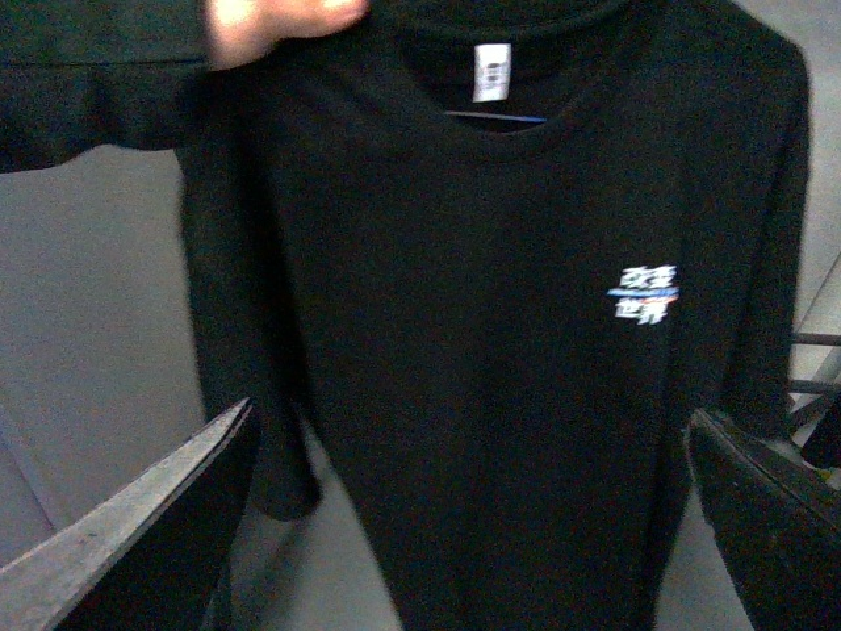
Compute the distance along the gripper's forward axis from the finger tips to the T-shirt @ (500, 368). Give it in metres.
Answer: 0.227 metres
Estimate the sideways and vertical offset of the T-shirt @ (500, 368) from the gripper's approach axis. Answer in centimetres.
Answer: 4.7 centimetres right, then 14.7 centimetres down
